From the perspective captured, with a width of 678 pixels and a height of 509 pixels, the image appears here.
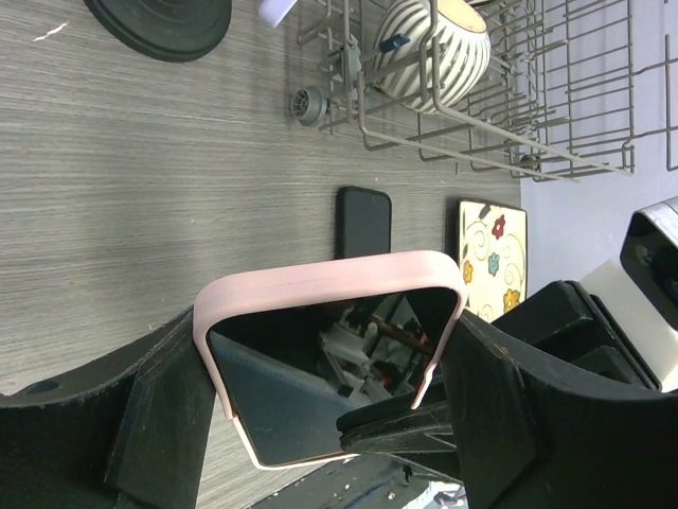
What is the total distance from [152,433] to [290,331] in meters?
0.042

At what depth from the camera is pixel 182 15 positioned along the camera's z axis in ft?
0.979

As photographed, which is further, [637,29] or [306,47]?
[637,29]

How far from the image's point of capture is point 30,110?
0.821 feet

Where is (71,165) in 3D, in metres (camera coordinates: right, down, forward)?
(-0.173, -0.058, 0.265)

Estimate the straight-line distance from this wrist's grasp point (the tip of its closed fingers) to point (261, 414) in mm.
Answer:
47

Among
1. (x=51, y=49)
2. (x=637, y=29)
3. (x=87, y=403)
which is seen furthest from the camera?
(x=637, y=29)

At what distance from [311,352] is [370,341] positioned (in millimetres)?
18

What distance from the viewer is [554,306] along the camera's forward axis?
184mm

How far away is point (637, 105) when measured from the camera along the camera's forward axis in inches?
24.10

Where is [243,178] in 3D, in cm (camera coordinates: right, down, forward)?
(-8.2, -6.6, 35.1)

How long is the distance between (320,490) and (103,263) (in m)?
0.300

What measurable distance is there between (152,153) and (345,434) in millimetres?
237

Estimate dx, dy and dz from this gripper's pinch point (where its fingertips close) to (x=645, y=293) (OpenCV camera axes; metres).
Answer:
(0.137, -0.002, 0.031)

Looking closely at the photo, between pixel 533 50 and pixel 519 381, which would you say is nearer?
pixel 519 381

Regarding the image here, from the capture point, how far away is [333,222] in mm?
421

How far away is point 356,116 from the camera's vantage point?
0.324 metres

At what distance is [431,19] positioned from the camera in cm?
26.2

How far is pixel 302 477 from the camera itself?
39.9cm

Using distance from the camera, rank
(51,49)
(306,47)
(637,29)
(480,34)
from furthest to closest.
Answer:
1. (637,29)
2. (306,47)
3. (480,34)
4. (51,49)

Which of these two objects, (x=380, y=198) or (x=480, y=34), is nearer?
(x=480, y=34)

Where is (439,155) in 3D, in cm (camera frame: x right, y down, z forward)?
(12.9, -13.2, 54.2)

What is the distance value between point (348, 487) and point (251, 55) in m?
0.433

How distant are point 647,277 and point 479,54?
24.1 cm

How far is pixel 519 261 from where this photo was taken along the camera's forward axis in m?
0.681

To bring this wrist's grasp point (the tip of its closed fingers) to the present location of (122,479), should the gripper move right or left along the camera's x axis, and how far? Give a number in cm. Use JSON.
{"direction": "left", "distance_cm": 3.5}

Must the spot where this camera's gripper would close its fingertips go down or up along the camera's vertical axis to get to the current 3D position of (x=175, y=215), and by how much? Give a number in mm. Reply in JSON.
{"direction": "up", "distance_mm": 49}
